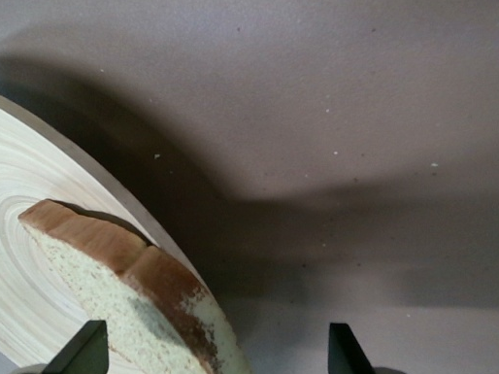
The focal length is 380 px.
Prompt: How far left or right of the fingertips is the bread at (169, 327)?
Response: Around 18 mm to the left.

Prompt: For alignment with the untouched plate at (1, 160), is a left correction of the hand required? Write 1 for yes and 0 for no.
Response: 1

Prompt: What's the forward offset of the untouched plate at (1, 160) from the fingertips along the tool axis?
Response: 52 mm forward.

Prompt: In the image seen by the wrist camera, must the arm shift upward or downward to aim at the bread at (169, 327)?
Response: The answer is up.

Prompt: Using the camera on the wrist, should the hand be nudged up or down to point right at the untouched plate at (1, 160)?
Response: The gripper should go up.

